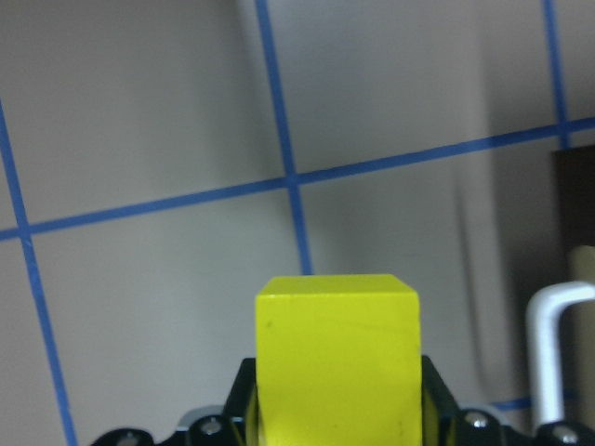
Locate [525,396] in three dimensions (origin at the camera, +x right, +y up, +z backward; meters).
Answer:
(0.221, -0.168, -0.420)

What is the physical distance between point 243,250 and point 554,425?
1.047 feet

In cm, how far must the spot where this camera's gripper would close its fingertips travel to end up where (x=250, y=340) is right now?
26.3

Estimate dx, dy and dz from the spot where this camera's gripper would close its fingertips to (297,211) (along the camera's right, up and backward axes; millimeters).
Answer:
(-15, 70, -239)

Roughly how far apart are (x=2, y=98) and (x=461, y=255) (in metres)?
0.443

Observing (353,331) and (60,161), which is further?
(60,161)

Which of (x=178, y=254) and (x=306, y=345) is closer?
(x=306, y=345)

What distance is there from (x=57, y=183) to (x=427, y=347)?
1.238 feet

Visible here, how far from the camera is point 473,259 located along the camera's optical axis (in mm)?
408

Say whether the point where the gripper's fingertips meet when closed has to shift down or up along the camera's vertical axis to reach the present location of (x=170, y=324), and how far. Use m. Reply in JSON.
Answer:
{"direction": "down", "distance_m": 0.037}

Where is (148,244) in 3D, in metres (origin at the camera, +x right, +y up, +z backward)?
(-0.140, -0.019, -0.399)

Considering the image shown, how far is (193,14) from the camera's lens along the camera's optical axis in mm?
381

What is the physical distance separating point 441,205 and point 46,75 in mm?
377

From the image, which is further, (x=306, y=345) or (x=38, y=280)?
(x=38, y=280)

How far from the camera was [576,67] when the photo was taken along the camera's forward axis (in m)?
0.388

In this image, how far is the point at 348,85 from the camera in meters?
0.390

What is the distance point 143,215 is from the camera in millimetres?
396

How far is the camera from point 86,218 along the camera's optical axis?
0.395 metres

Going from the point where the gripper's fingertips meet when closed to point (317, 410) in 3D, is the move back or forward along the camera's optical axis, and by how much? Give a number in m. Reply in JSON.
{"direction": "back", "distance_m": 0.035}

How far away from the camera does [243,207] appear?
0.398 metres

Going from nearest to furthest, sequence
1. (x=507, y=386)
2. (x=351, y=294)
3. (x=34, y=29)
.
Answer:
(x=351, y=294) < (x=34, y=29) < (x=507, y=386)

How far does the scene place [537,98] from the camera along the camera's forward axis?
0.392 m

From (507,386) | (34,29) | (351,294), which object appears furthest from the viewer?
(507,386)

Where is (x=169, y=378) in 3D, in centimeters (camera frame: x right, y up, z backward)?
(-12.4, -14.7, -41.1)

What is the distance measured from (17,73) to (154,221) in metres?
0.178

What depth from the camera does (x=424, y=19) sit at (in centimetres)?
38.3

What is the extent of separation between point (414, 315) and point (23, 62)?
416 mm
